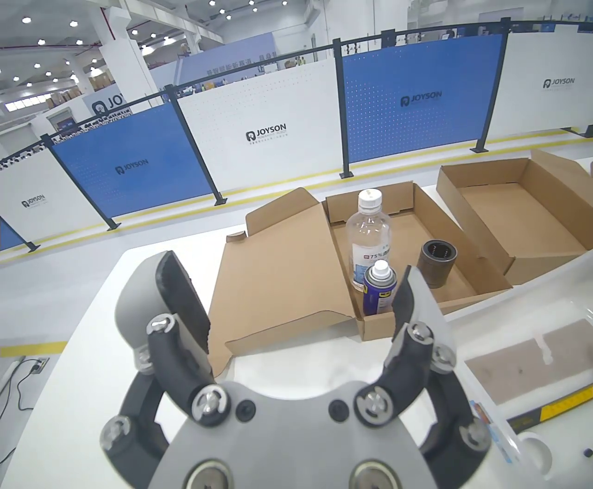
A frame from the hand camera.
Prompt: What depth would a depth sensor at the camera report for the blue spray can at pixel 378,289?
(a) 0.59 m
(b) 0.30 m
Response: b

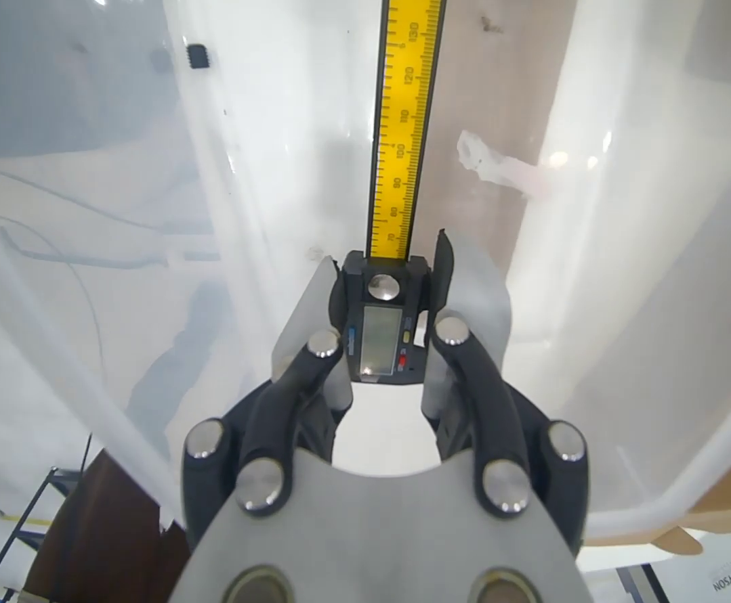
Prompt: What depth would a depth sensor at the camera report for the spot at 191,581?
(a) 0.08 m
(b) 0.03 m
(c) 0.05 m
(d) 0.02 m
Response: c

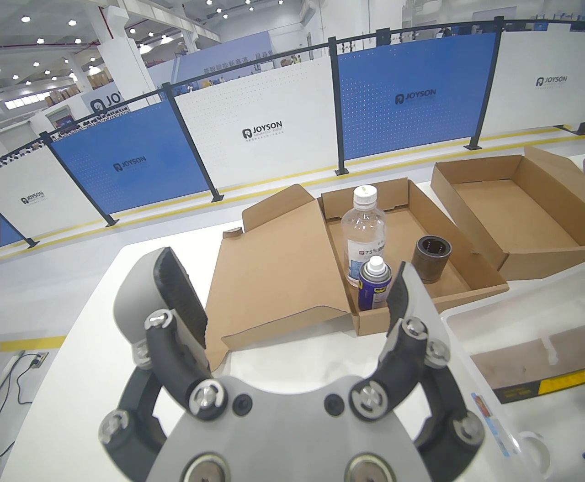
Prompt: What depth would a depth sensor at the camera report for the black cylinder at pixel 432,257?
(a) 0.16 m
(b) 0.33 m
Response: b

